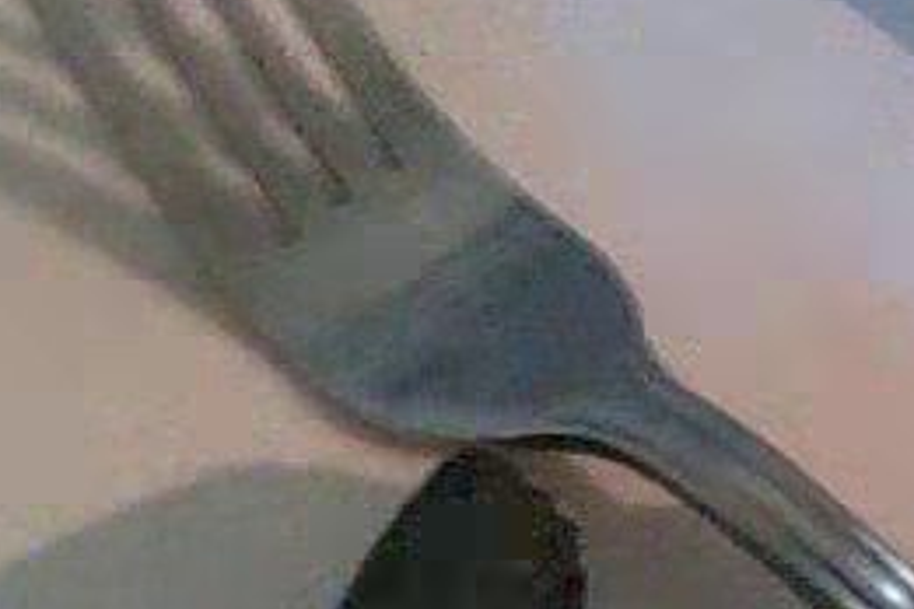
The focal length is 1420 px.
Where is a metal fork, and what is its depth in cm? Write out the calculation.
Position in the image: (407, 281)
Endpoints: (333, 405), (543, 215)
Apparent size = √((543 - 333)² + (405 - 215)²) = 283 px
Real size ≈ 2.3 cm
Distance from the camera = focal length · real size / apparent size = 1420 · 2.3 / 283 = 11.5 cm
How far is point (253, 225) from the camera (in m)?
0.115
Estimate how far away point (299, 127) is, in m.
0.119
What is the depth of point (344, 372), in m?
0.109
